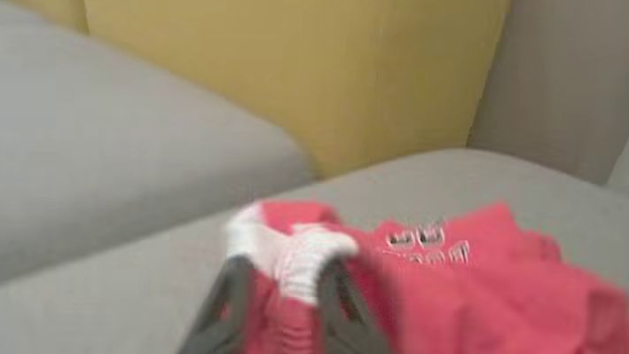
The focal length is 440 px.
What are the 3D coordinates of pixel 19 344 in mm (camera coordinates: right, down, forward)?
(-158, 88, 209)

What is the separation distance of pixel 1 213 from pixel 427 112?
22.37 inches

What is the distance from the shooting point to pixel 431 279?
0.212m

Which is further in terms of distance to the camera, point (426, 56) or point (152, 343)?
point (426, 56)

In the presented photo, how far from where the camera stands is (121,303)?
0.245 m

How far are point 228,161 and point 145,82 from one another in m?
0.329

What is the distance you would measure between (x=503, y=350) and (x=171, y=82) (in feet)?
2.439

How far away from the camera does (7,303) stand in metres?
0.239

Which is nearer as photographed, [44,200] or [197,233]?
[197,233]

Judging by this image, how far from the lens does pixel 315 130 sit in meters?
0.682

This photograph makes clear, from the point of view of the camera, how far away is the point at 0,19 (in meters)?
1.277

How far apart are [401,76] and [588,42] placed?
1.019 feet

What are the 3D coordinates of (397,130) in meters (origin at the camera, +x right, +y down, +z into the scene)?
(0.119, -0.065, 0.656)

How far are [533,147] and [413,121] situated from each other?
0.259m

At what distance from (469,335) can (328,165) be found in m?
0.497

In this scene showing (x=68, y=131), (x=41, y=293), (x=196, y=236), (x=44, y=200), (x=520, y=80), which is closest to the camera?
(x=41, y=293)

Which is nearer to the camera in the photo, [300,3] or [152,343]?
[152,343]

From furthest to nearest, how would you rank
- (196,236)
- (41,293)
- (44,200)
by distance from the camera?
(44,200), (196,236), (41,293)

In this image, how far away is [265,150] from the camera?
1.968 feet

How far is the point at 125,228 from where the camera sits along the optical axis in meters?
0.445

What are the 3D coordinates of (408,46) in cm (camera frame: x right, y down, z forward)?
(12.2, -16.9, 60.5)

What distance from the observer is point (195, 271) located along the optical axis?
0.281 m

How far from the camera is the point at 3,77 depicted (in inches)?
26.95
